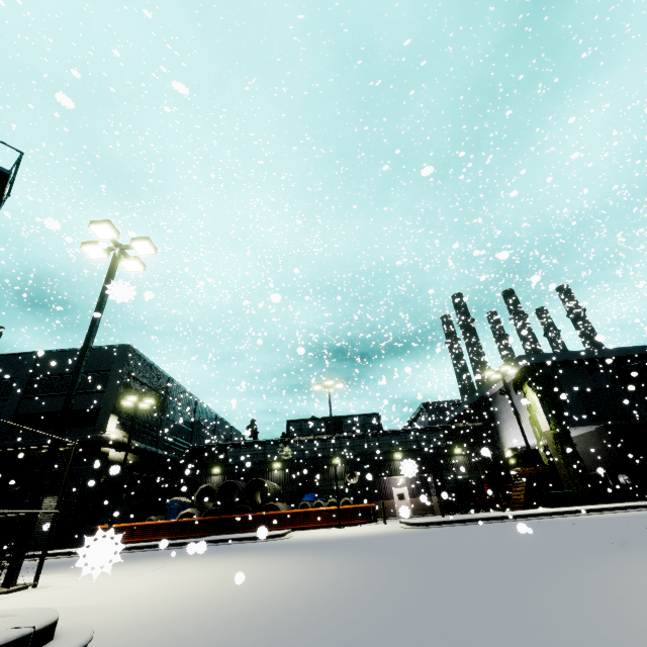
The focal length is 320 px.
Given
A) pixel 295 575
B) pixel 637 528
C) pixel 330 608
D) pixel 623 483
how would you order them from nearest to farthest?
pixel 330 608, pixel 295 575, pixel 637 528, pixel 623 483

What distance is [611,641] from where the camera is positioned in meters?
2.71

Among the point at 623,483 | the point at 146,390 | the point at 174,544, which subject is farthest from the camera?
the point at 146,390

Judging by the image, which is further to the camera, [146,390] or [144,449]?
[146,390]

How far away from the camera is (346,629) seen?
3490mm

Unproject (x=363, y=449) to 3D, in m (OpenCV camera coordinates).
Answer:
(4.04, 12.73, 32.72)

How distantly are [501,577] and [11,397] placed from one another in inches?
1408

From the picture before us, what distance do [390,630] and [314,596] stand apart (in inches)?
80.8

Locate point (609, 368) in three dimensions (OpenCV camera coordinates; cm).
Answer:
(2331, 367, 2641)

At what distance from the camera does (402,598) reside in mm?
4445

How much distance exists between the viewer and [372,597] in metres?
4.63

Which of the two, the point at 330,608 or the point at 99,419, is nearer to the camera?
the point at 330,608

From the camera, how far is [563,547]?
766 cm

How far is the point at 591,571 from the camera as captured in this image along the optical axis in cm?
515

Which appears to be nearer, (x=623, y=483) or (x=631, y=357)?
(x=623, y=483)

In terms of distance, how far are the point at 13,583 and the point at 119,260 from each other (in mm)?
9242

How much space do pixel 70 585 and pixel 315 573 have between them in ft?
18.4

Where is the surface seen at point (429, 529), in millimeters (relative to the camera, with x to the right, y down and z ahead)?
(5383, 10483, 16484)

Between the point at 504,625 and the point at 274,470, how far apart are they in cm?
3163

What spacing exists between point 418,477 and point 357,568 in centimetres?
2915

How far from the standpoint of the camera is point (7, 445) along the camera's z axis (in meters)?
23.5

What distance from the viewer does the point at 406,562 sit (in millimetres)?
7348

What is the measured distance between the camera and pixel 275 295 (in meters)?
2.85
